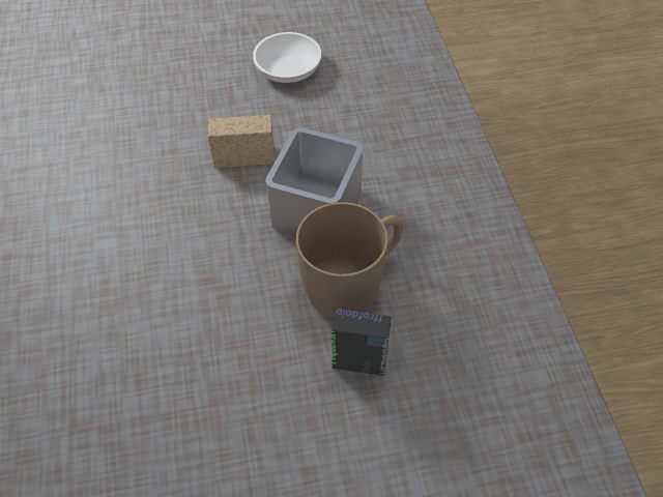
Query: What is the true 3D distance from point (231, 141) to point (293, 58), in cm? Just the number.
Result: 20.4
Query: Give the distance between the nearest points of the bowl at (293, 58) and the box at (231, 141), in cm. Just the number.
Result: 9.5
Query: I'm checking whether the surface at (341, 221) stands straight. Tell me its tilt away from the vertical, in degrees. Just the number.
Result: 1
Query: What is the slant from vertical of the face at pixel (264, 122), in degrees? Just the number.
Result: 90
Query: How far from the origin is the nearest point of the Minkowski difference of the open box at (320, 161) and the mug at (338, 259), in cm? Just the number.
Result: 1.0
